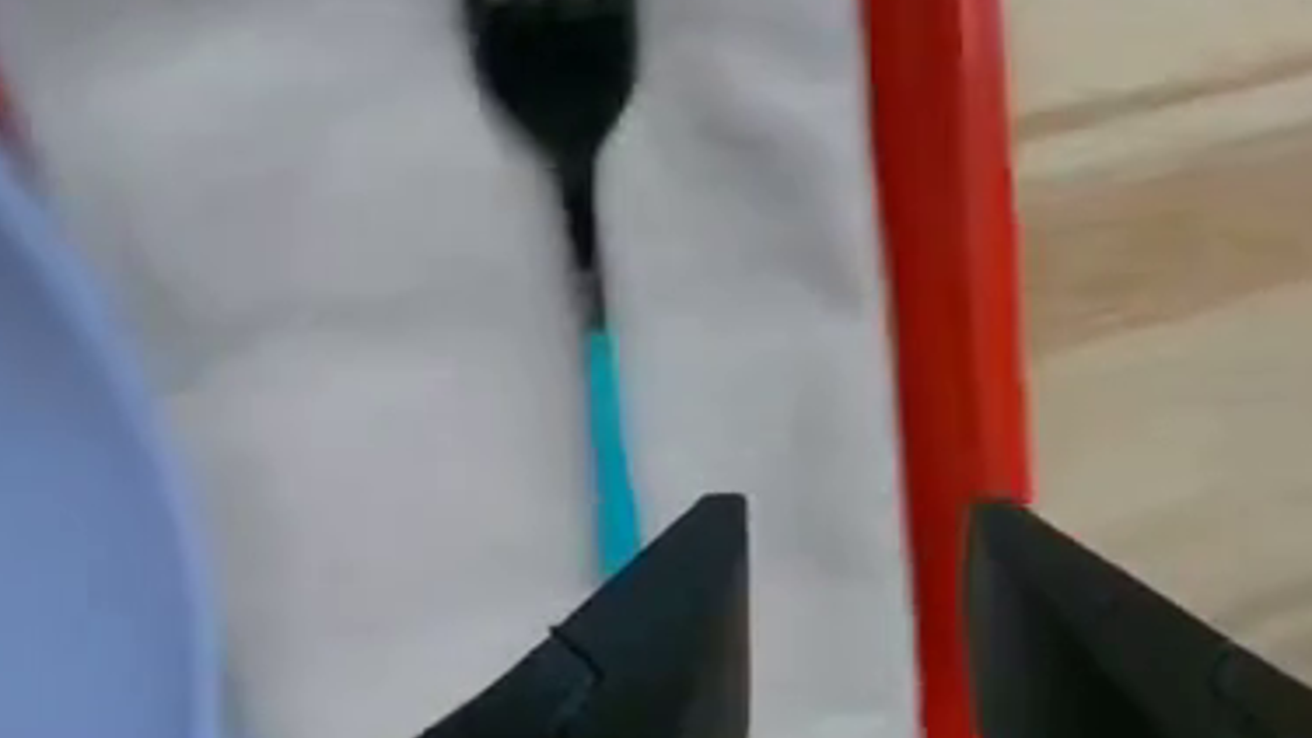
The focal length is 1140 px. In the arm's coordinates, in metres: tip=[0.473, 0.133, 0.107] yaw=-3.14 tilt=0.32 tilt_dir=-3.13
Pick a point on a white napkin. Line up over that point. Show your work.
White napkin: at (306, 246)
Spot straight below the gripper: (655, 297)
Offset right in the picture ≈ -0.054 m
Offset up in the picture ≈ 0.013 m
Picture right, in the arm's axes = (cos(yaw), sin(yaw)) = (cos(-3.14), sin(-3.14)) = (-1.000, -0.002)
Picture up, in the arm's axes = (-sin(yaw), cos(yaw)) = (0.002, -1.000)
Move = offset right * picture right + offset up * picture up = -0.054 * (-1.000, -0.002) + 0.013 * (0.002, -1.000) = (0.054, -0.013) m
Goal = tip + move = (0.473, 0.133) + (0.054, -0.013) = (0.527, 0.120) m
Length of the move = sqrt(0.054^2 + (-0.013)^2) = 0.056 m
Lined up to begin with (within 0.02 m)? 0.056 >= 0.02, so no
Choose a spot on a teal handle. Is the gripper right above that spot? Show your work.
Teal handle: at (610, 438)
Spot straight below the gripper: (655, 297)
Offset right in the picture ≈ -0.008 m
Offset up in the picture ≈ -0.026 m
Picture right, in the arm's axes = (cos(yaw), sin(yaw)) = (cos(-3.14), sin(-3.14)) = (-1.000, -0.002)
Picture up, in the arm's axes = (-sin(yaw), cos(yaw)) = (0.002, -1.000)
Move = offset right * picture right + offset up * picture up = -0.008 * (-1.000, -0.002) + (-0.026) * (0.002, -1.000) = (0.008, 0.026) m
Goal = tip + move = (0.473, 0.133) + (0.008, 0.026) = (0.481, 0.159) m
Length of the move = sqrt(0.008^2 + 0.026^2) = 0.027 m
Lined up (within 0.02 m)? 0.027 >= 0.02, so no
